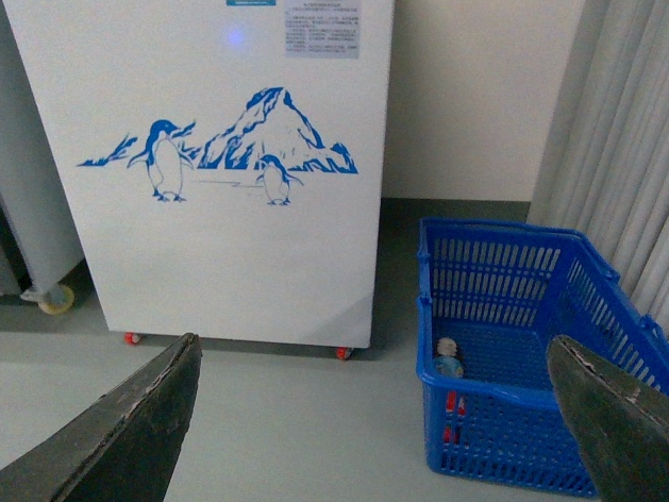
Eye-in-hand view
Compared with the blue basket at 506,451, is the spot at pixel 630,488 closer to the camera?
Yes
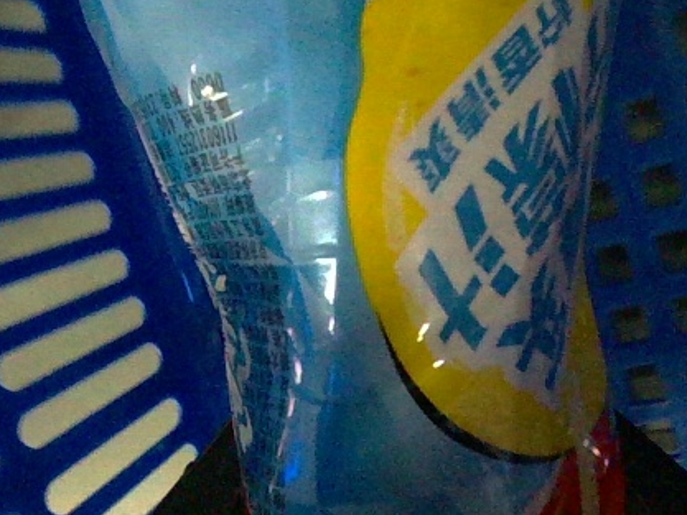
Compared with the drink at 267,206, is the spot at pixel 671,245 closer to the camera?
No
